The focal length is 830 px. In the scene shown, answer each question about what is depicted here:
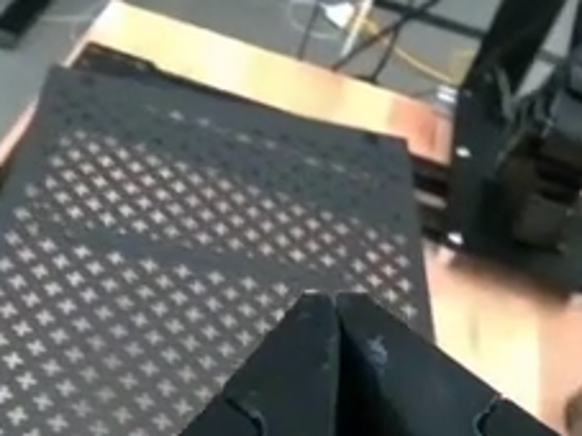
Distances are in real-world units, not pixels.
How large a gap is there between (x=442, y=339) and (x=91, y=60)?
35.7 cm

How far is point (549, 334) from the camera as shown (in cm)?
61.4

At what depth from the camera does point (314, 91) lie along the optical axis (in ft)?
2.432

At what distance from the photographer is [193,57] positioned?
72.8 centimetres

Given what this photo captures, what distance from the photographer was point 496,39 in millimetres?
1012

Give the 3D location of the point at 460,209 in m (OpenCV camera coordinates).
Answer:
(0.131, -0.008, 0.655)

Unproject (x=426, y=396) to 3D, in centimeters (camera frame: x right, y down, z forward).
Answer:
(1.2, 1.6, 7.7)

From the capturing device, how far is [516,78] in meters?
0.992

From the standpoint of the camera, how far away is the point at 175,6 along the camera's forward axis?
2.302 m

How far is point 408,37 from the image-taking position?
2.478 meters

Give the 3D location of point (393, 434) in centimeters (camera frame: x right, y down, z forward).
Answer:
(0.9, 1.9, 7.5)

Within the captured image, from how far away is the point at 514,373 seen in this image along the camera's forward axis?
22.86 inches

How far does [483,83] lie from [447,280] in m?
0.245

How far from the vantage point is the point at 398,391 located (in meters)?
0.078
